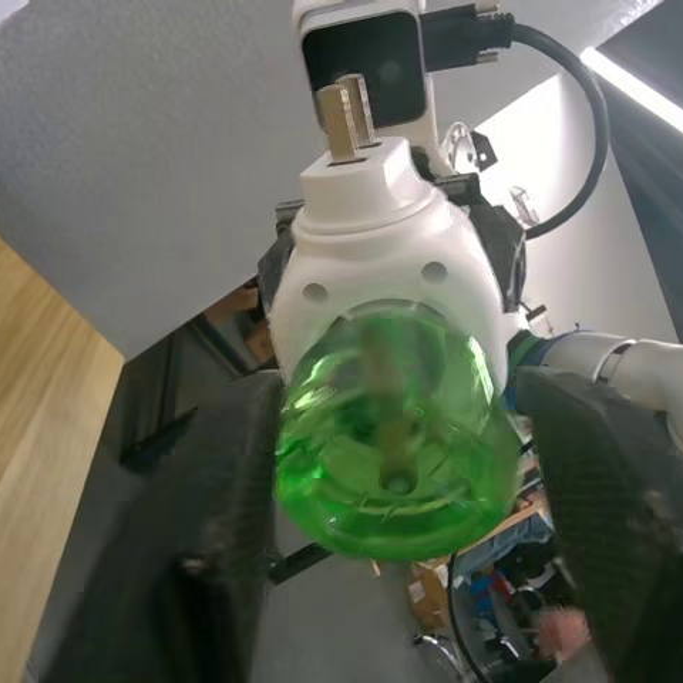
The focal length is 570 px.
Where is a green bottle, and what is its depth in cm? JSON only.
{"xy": [400, 444], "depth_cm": 9.3}
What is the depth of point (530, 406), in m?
0.103
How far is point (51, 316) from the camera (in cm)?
50.0
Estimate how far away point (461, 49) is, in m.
0.219
